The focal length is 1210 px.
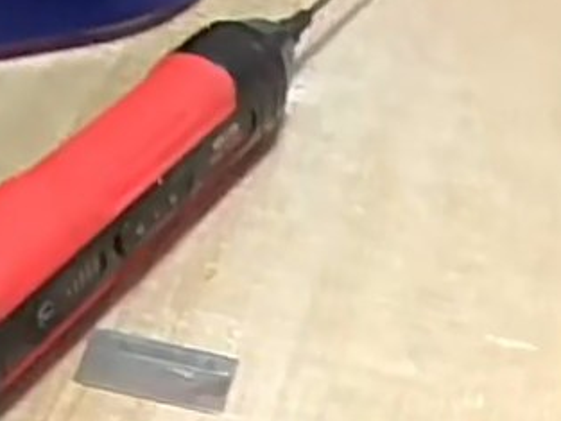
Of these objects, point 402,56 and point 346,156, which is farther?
point 402,56

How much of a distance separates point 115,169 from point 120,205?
1.2 centimetres

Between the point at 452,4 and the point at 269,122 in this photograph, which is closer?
the point at 269,122

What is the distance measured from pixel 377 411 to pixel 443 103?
0.482 ft

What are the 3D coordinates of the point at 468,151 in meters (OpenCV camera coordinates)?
(0.061, -0.019, 0.394)

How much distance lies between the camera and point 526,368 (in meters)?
0.321

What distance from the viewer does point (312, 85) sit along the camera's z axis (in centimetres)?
41.5

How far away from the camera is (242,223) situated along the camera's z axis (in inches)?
14.00

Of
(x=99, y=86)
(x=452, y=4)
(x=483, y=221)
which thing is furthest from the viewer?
(x=452, y=4)

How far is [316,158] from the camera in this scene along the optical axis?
15.17 inches

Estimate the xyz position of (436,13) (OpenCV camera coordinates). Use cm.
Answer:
(5.9, -7.5, 46.1)

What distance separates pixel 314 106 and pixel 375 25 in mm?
63

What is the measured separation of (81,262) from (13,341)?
28mm

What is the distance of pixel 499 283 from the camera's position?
0.344 m

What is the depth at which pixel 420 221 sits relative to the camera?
0.363m

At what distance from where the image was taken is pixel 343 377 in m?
0.311

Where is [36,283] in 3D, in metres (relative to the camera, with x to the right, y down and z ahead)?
(-0.057, 0.017, 0.281)

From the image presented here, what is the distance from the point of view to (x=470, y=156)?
39.1cm

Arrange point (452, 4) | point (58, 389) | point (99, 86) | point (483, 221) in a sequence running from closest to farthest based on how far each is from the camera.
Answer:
point (58, 389) < point (483, 221) < point (99, 86) < point (452, 4)

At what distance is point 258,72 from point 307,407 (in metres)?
0.113

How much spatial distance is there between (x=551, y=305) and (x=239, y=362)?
9.2 centimetres

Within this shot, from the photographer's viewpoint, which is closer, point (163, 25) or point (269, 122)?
point (269, 122)

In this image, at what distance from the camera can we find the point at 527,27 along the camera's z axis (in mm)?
461
